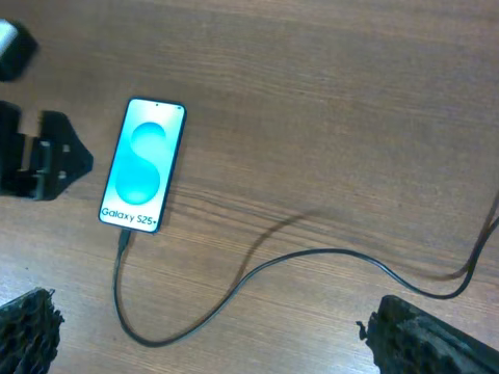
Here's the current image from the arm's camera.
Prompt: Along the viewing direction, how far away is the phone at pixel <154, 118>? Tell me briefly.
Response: Estimated at 413 millimetres.

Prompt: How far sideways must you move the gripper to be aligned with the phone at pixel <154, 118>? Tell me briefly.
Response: Close to 79 millimetres left.

